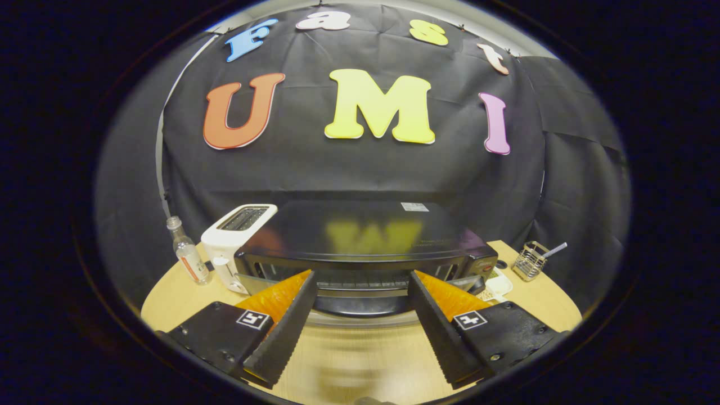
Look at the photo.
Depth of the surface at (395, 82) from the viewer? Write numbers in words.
eighteen inches
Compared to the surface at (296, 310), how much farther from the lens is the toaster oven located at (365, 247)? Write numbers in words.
five inches
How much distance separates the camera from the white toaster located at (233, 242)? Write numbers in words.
nine inches
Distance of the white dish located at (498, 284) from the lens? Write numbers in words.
thirteen inches
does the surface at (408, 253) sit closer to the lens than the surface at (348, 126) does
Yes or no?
yes
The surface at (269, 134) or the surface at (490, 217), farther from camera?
the surface at (490, 217)
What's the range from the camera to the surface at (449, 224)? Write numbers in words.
eleven inches
